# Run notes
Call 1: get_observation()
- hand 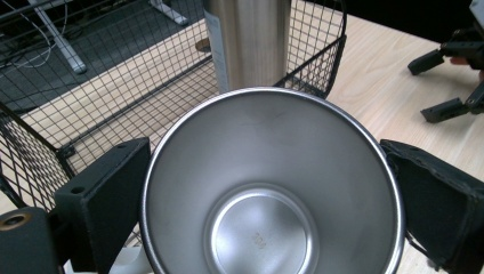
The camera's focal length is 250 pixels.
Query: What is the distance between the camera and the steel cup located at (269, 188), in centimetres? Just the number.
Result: 12.1
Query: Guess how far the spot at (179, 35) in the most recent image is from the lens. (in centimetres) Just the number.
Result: 49.9
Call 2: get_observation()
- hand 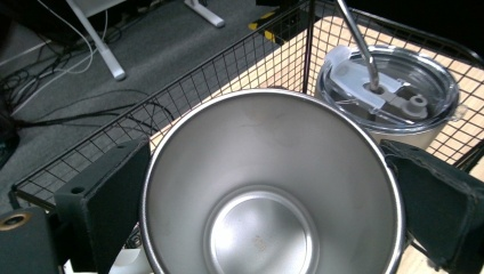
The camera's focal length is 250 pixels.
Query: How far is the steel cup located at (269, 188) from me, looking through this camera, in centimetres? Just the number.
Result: 11.6
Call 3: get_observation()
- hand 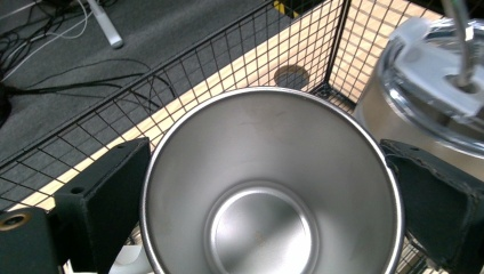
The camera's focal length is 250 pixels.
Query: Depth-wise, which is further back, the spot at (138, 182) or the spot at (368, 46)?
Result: spot at (368, 46)
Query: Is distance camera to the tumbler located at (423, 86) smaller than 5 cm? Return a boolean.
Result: false
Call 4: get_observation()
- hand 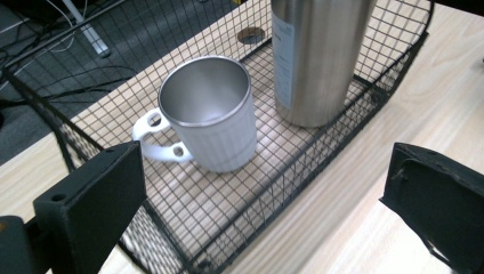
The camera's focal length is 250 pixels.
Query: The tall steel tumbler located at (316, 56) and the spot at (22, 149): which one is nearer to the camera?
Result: tall steel tumbler located at (316, 56)
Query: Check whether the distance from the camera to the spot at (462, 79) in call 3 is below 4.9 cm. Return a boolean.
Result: false
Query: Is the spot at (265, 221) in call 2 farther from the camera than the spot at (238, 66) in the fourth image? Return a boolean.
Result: false
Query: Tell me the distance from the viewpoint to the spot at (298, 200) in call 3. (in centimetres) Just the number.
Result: 11.3
